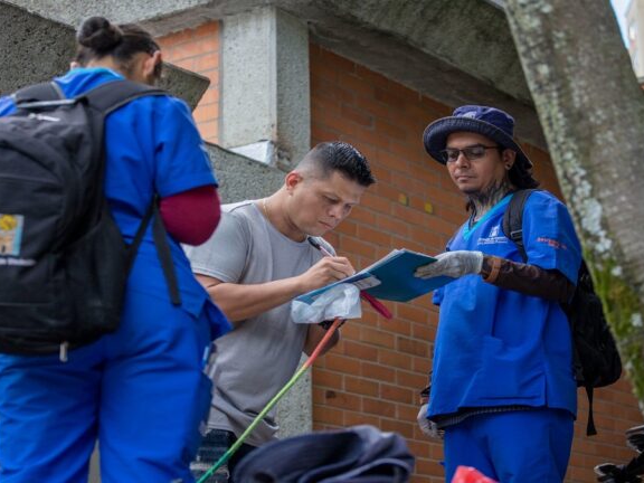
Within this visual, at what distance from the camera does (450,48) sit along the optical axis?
7917 millimetres

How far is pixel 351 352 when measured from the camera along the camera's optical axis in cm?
722

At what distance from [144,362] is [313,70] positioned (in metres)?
4.27

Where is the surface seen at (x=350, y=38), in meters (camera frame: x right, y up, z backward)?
(0.16, 1.14, -7.56)

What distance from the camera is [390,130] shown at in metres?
7.94

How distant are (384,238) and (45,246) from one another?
4.54 m

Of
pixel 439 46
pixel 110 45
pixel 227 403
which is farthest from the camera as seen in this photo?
pixel 439 46

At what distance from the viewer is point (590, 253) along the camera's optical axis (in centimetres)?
348

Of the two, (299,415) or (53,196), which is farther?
(299,415)

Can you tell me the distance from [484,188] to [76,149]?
7.22ft

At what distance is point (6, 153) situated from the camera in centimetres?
331

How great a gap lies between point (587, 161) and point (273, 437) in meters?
1.90

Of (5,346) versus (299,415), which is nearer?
(5,346)

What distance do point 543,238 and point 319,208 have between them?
2.68 feet

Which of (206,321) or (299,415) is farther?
(299,415)

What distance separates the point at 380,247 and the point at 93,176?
14.3 feet

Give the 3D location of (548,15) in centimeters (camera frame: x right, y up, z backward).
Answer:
(58, 58, -349)

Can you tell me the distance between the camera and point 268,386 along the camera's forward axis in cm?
468

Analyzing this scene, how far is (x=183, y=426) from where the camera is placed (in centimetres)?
339

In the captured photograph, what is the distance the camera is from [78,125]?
341 cm

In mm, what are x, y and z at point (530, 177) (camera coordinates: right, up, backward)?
(812, 250, -5257)

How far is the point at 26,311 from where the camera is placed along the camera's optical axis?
3215 mm

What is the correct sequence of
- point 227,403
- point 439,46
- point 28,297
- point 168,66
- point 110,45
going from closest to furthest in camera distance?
point 28,297 → point 110,45 → point 227,403 → point 168,66 → point 439,46
